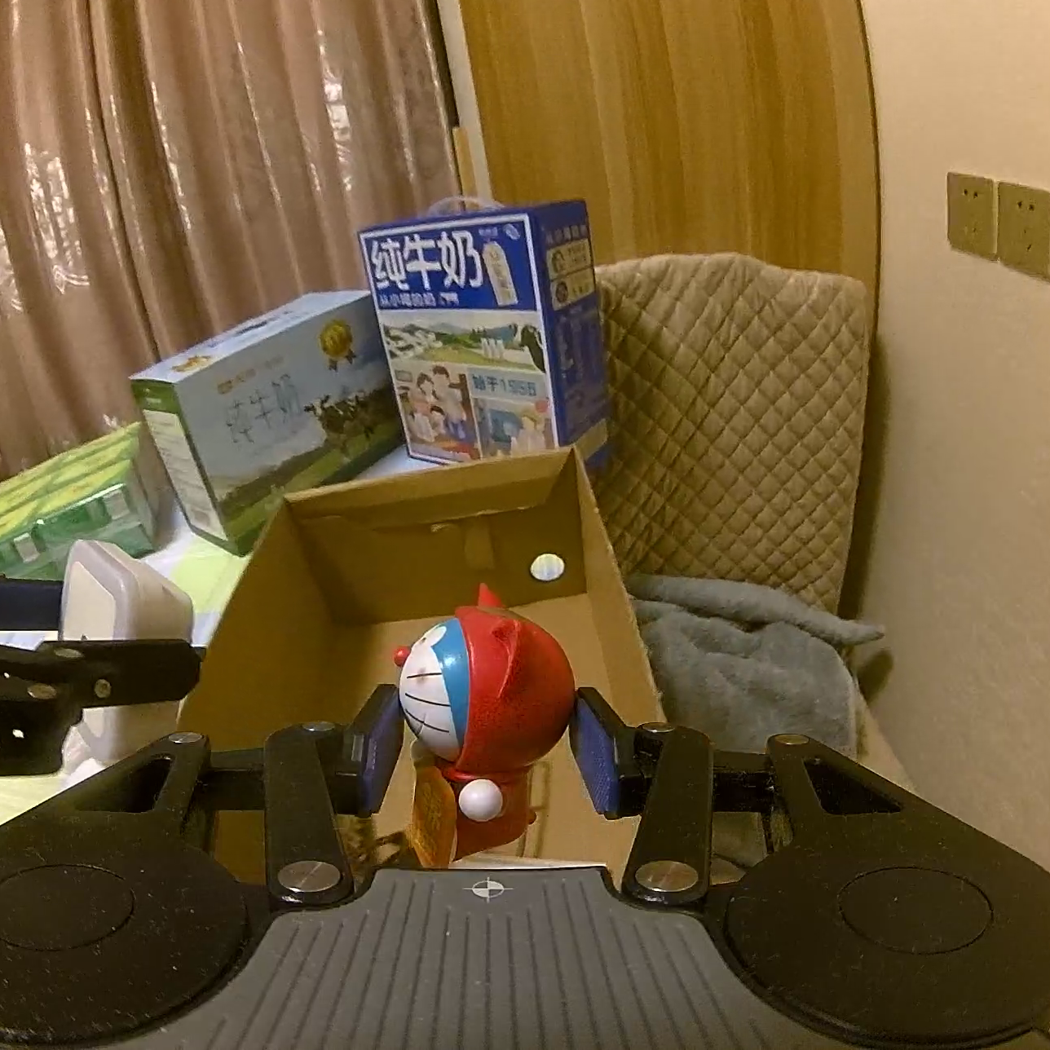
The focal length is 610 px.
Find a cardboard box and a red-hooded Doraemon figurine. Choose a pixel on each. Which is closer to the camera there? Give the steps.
Cardboard box: pixel (486, 301), depth: about 53.1 cm
Red-hooded Doraemon figurine: pixel (486, 687), depth: about 12.3 cm
Depths: 12.3 < 53.1
Answer: red-hooded Doraemon figurine
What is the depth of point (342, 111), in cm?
110.4
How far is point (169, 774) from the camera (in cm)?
7.5
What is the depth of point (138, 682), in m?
0.147
